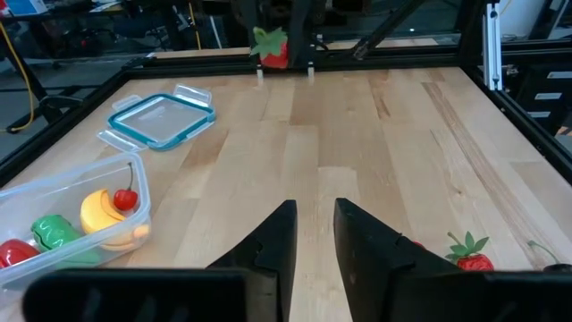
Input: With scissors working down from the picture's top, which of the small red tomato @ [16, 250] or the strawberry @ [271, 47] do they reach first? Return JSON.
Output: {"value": "the strawberry"}
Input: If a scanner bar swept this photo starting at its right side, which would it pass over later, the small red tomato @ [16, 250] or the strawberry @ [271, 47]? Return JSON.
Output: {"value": "the small red tomato"}
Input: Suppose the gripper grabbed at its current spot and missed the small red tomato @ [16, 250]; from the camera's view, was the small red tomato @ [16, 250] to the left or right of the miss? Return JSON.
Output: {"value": "left"}
